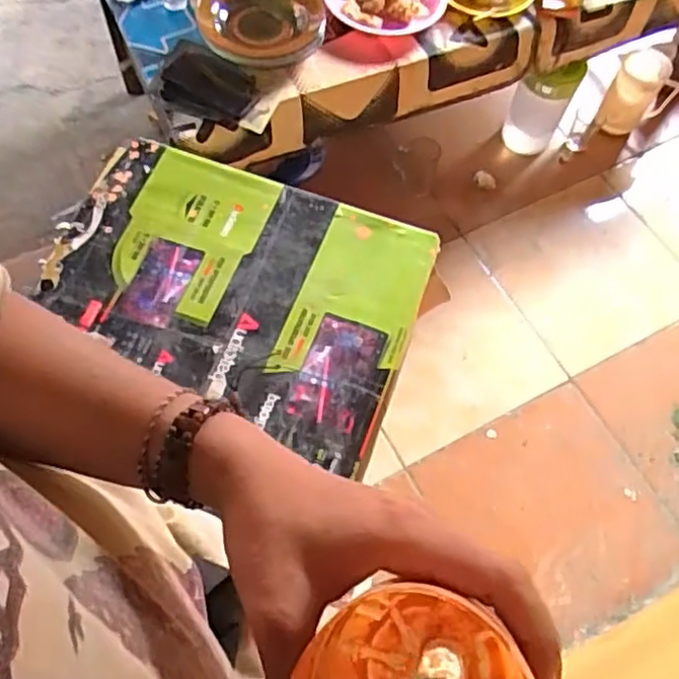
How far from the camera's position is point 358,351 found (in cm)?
90.1

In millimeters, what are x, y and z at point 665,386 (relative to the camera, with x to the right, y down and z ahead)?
(667, 95, 1419)

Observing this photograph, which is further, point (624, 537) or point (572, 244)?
point (572, 244)

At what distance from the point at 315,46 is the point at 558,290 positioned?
0.74m

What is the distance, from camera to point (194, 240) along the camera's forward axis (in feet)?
3.18

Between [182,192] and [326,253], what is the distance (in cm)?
24.2

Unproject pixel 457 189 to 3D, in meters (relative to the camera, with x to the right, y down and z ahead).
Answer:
(0.274, -0.354, 1.578)

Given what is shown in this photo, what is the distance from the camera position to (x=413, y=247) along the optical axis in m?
0.97

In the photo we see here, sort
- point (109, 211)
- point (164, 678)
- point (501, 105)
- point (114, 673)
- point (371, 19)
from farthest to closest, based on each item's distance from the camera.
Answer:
1. point (501, 105)
2. point (371, 19)
3. point (109, 211)
4. point (164, 678)
5. point (114, 673)

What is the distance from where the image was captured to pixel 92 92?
1691 millimetres

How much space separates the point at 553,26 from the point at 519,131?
1.152 feet

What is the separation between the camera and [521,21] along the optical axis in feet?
4.23

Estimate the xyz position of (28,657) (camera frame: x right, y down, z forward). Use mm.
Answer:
(-92, 94, 198)

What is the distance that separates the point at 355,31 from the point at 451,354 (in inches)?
25.97

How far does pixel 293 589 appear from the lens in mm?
255

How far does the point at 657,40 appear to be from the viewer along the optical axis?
5.751 feet

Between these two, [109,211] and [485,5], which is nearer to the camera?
[109,211]

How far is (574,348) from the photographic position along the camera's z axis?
145.4 centimetres

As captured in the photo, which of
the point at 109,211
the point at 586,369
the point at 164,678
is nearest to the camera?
the point at 164,678

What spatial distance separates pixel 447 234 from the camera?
1603 millimetres

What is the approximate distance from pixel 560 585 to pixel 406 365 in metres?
0.48

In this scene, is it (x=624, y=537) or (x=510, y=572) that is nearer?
(x=510, y=572)

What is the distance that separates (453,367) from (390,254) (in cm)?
49.5
